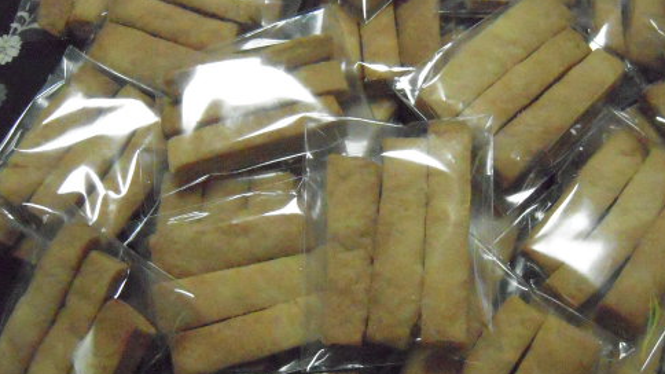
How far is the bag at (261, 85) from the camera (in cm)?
45.8
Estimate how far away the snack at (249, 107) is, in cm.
45.8
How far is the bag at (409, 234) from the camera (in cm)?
40.2
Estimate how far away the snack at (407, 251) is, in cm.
40.2
